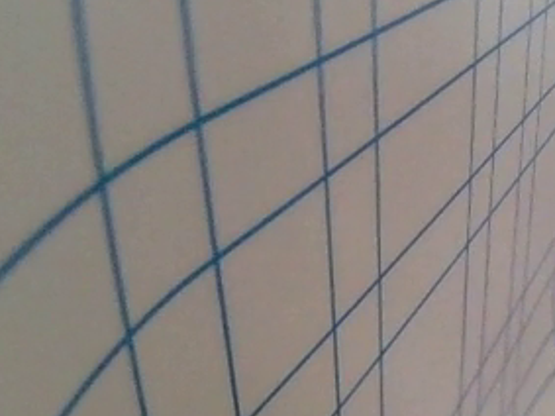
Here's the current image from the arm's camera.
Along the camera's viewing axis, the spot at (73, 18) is 7.7 centimeters out.
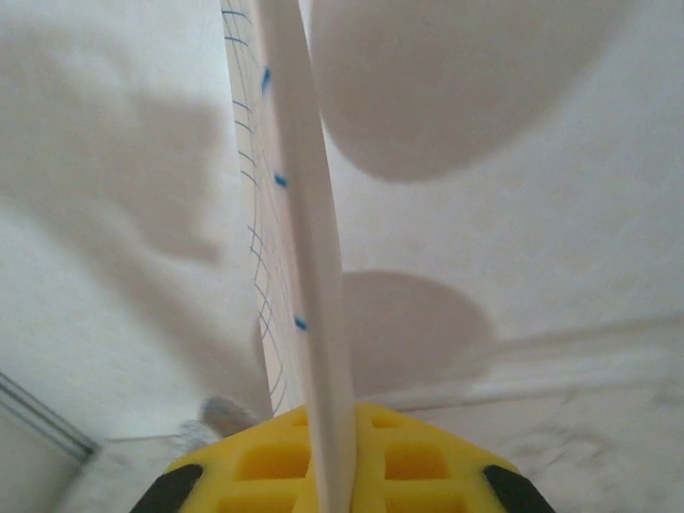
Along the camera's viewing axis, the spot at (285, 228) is 5.8 centimeters out.
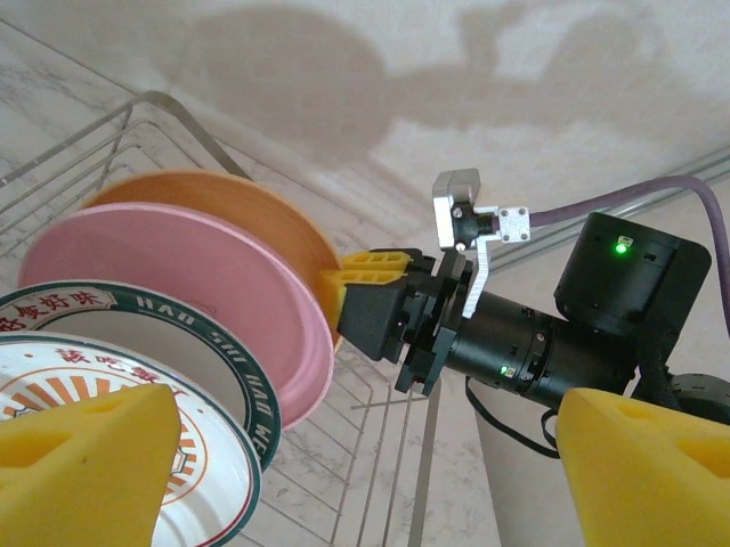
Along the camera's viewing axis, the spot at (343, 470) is 48.8 centimeters out.
